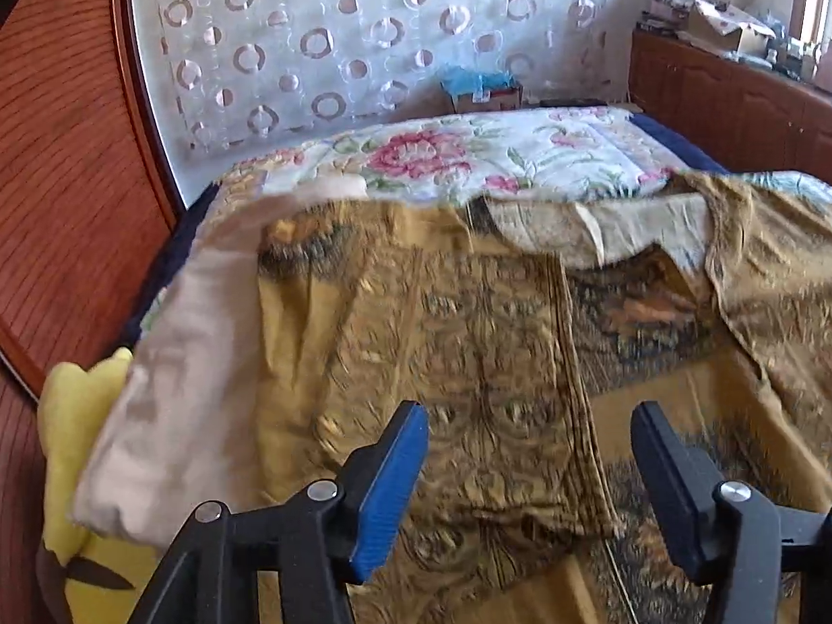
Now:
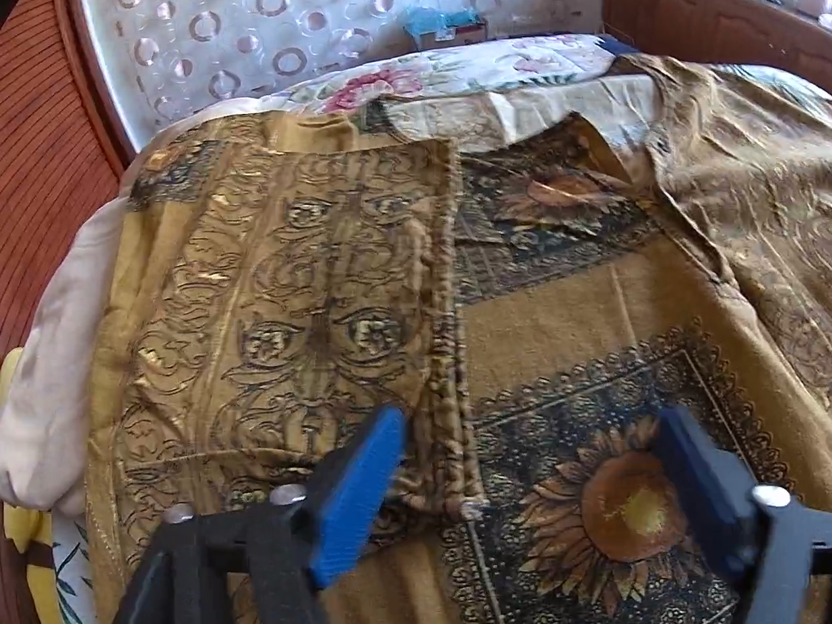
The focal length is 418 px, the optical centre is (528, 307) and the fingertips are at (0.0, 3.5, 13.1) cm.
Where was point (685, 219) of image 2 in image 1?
[736, 336]
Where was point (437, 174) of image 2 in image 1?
[550, 286]
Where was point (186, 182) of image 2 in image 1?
[328, 264]
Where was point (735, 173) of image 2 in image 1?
[770, 296]
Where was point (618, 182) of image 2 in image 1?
[687, 302]
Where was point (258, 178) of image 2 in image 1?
[395, 269]
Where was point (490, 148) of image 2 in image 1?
[587, 264]
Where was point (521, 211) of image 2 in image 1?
[621, 325]
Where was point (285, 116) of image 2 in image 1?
[403, 207]
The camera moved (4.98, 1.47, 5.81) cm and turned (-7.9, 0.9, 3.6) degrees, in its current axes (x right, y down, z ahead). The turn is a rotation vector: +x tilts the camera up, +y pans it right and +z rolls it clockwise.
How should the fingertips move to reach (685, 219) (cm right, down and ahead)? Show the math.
In image 1: (736, 336)
Lens distortion: too large to triangulate
Estimated depth ≈ 15.6 cm
Right of the camera ≈ 6.3 cm
Down from the camera ≈ -3.5 cm
From the fingertips = (right, down, depth) − fingertips = (6.3, -3.5, 15.6) − (0.0, 3.5, 13.1) = (6.3, -7.0, 2.5) cm
Between the fingers? no
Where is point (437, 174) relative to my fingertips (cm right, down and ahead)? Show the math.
In image 1: (550, 286)
Lens distortion: small
Without the rotation = (550, 286) rotated by (7.9, -0.9, -3.6) degrees = (541, 226)
Disparity in x = 541 − 437 = 104 px
Pixels from centre = 541 − 528 = 13 px
Depth = (focal length × move right − pixels from centre × move ahead) ÷ disparity = (418 × 4.98 − 13 × 5.81) ÷ 104 = (2081.64 − 75.53) ÷ 104 = 2006.11 ÷ 104 = 19.3 cm
Right of the camera ≈ -4.4 cm
Down from the camera ≈ -6.4 cm
From the fingertips = (right, down, depth) − fingertips = (-4.4, -6.4, 19.3) − (0.0, 3.5, 13.1) = (-4.4, -9.9, 6.2) cm
Between the fingers? no
